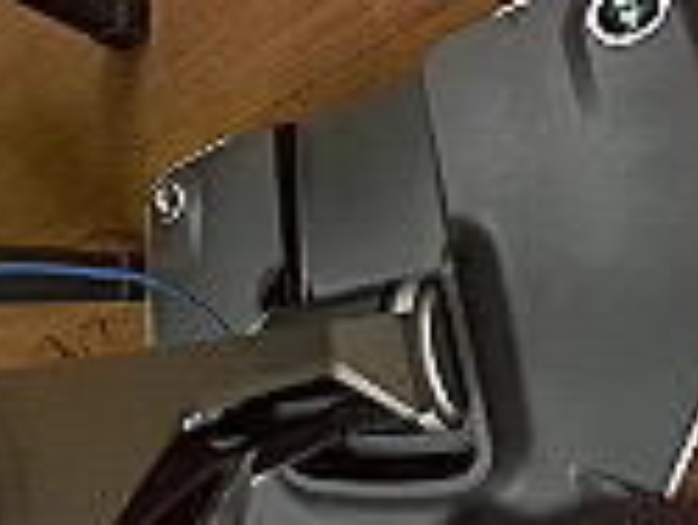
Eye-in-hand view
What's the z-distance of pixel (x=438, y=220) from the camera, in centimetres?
~49.5 centimetres

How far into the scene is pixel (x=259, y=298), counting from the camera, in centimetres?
~56.1 centimetres

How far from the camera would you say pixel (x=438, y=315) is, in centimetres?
~39.6 centimetres

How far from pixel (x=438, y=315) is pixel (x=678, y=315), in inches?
~6.6 inches

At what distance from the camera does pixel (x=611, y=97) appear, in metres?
~0.411 metres

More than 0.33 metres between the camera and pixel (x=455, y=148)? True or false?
true

